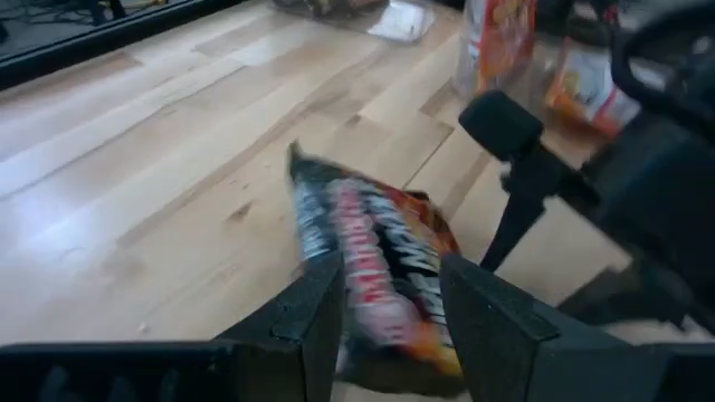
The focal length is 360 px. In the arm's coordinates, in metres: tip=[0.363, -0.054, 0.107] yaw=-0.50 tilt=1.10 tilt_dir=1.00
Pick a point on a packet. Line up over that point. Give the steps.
Packet: at (369, 219)
Spot straight below the gripper: (366, 343)
Error right in the image ≈ 0.003 m
Error up in the image ≈ 0.068 m
Image right, in the arm's axes = (cos(yaw), sin(yaw)) = (cos(-0.50), sin(-0.50)) = (0.878, -0.479)
Image up, in the arm's axes = (-sin(yaw), cos(yaw)) = (0.479, 0.878)
Move = error right × image right + error up × image up = 0.003 × (0.878, -0.479) + 0.068 × (0.479, 0.878) = (0.035, 0.058) m
New position = tip + move = (0.363, -0.054) + (0.035, 0.058) = (0.398, 0.004) m
Distance to move = √(0.035² + 0.058²) = 0.068 m
Lined up before moving (within 0.02 m)? 0.068 ≥ 0.02, so no
